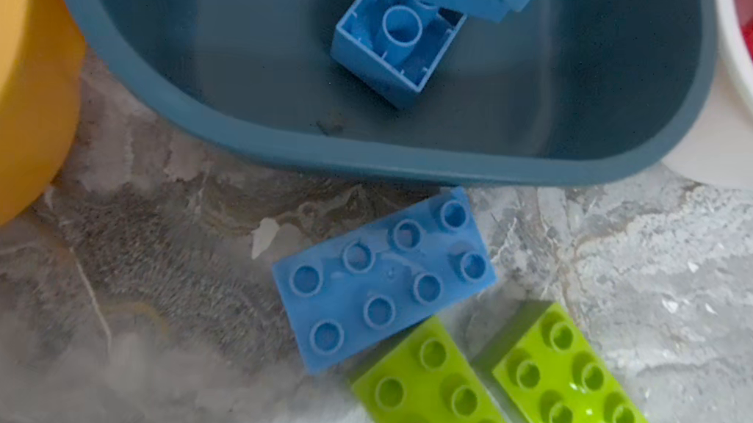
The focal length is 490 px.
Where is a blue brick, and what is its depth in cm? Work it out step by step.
Position in the image: (385, 283)
Endpoints: (289, 320), (481, 237)
Size in pixels = √((481 - 289)² + (320 - 237)²) = 209 px
Physical size ≈ 6.3 cm
Depth = focal length · physical size / size in pixels = 490 · 6.3 / 209 = 14.8 cm
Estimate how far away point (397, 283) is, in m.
0.150
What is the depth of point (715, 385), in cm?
19.6
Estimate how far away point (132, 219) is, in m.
0.150
